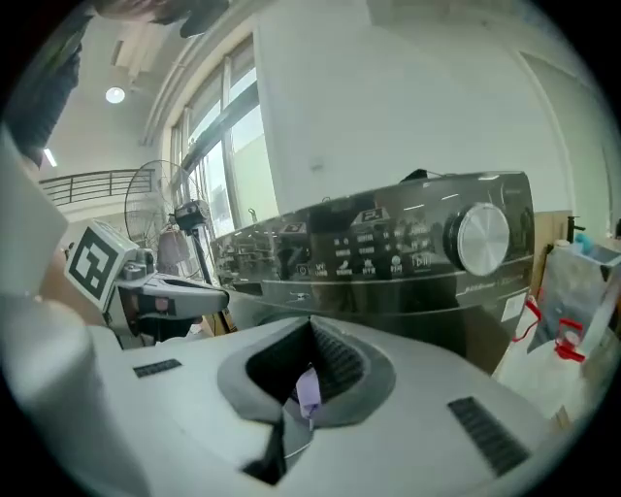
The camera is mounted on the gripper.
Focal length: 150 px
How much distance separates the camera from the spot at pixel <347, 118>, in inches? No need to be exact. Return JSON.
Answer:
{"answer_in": 28}
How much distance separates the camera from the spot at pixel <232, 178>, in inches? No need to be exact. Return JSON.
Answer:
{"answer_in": 66}
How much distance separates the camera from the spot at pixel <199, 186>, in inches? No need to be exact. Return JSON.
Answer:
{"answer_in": 81}
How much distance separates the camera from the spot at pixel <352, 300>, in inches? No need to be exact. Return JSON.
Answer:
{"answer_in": 6}
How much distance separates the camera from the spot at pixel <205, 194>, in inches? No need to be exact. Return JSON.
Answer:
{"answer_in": 80}
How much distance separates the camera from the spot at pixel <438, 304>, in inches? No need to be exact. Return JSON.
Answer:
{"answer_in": 5}
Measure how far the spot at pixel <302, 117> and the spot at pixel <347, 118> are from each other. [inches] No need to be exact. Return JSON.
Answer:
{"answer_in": 13}
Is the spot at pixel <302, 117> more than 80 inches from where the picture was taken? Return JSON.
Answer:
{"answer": false}
